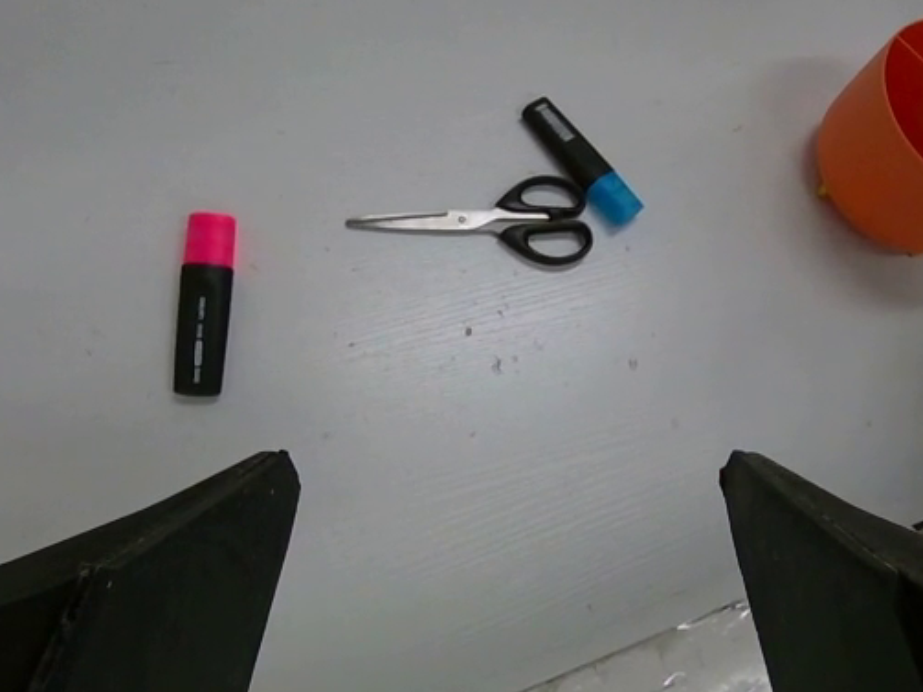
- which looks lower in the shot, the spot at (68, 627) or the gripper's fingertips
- The spot at (68, 627)
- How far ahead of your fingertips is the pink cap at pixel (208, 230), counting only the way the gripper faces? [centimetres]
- 24.0 cm
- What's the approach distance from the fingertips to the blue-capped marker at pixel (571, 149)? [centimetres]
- 34.7 cm
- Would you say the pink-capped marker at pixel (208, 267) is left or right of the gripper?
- Left
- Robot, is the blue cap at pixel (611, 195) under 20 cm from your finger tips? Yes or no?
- No
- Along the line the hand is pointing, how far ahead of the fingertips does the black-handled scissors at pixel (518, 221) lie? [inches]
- 11.7 in
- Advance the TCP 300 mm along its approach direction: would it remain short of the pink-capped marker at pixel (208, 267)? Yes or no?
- No
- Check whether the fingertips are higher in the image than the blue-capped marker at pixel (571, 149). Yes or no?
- No
